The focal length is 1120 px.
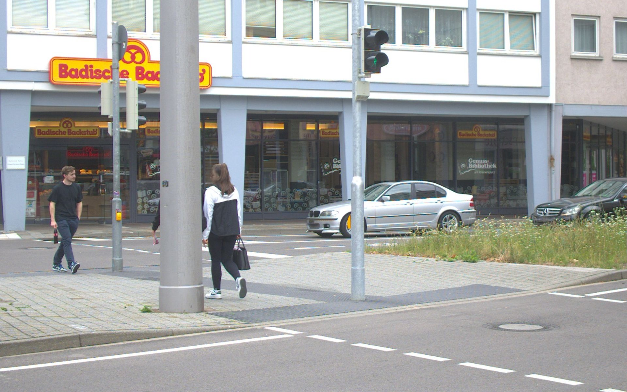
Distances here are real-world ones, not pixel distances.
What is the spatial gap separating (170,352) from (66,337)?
103 centimetres

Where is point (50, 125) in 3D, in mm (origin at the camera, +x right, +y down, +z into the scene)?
(-7946, -2011, 34084)

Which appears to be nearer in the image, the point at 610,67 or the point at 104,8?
the point at 104,8

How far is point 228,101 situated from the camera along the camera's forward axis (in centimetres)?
3232

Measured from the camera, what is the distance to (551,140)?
36423 millimetres

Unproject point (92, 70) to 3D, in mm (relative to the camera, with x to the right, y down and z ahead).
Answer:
(-5894, -3243, 30147)

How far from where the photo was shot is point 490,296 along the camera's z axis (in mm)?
14082

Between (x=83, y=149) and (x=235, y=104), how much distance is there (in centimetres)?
1048

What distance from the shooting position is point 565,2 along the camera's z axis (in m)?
36.3

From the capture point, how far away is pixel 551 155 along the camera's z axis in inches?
1433

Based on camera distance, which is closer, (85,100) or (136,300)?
(136,300)

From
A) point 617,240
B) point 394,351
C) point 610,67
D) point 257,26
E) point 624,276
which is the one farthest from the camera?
point 610,67

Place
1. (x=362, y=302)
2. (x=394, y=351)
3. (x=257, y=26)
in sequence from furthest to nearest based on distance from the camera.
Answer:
(x=257, y=26) → (x=362, y=302) → (x=394, y=351)

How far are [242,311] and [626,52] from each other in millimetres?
27839

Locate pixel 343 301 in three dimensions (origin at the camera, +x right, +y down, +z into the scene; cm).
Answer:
(39, 132, 1364)

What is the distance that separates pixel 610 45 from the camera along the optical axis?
37318 mm

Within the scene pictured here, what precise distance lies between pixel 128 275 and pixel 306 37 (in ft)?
53.9

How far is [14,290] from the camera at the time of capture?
15.0 meters

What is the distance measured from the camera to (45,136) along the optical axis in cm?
3393

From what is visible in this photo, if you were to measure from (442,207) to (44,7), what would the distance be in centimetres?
1189

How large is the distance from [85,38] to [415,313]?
1991 centimetres

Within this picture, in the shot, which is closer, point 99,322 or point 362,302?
point 99,322

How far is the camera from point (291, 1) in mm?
32685
